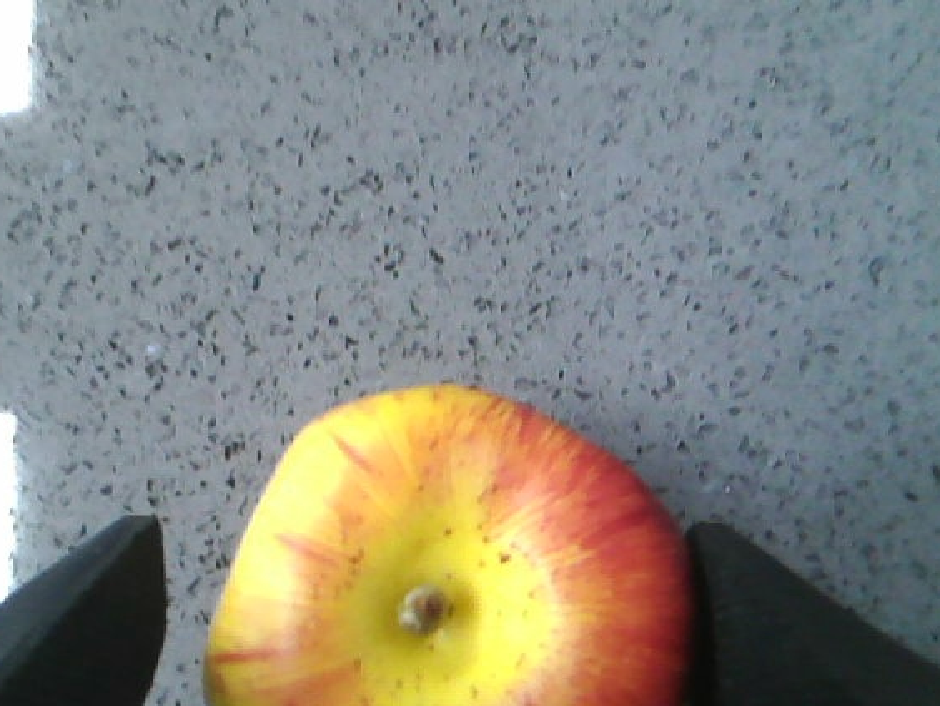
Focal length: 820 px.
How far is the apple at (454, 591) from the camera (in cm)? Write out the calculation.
Real size ≈ 6.1 cm
Edge pixels: (223, 591), (689, 591)
Size in the image = 689 − 223 = 466 px
Distance from the camera = focal length × real size / size in the image = 820 × 6.1 / 466 = 10.7 cm
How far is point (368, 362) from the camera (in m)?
0.18
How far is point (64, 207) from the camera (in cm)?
18.9
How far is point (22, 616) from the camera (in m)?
0.09
